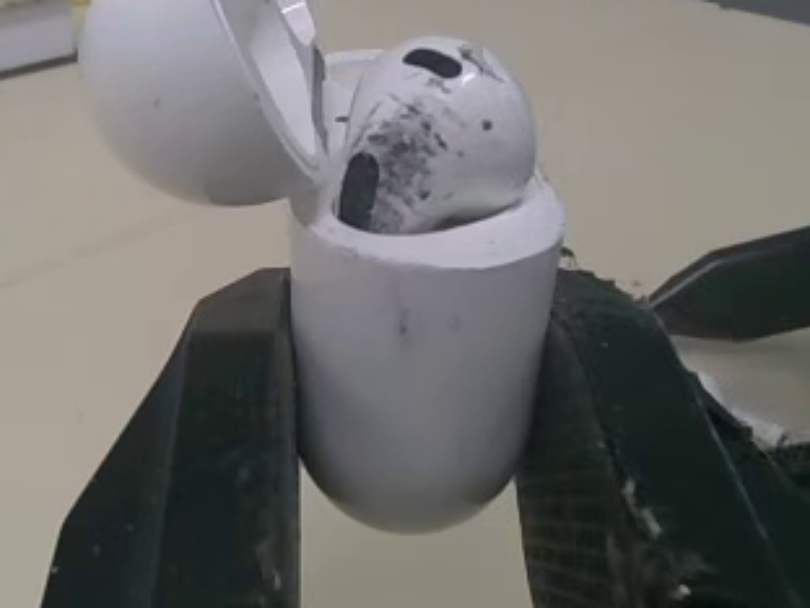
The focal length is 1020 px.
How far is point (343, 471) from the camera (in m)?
0.08
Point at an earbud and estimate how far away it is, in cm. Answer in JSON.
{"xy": [440, 131], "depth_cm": 7.1}
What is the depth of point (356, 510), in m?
0.08
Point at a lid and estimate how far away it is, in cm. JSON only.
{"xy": [198, 45], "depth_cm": 6.7}
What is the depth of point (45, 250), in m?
0.32
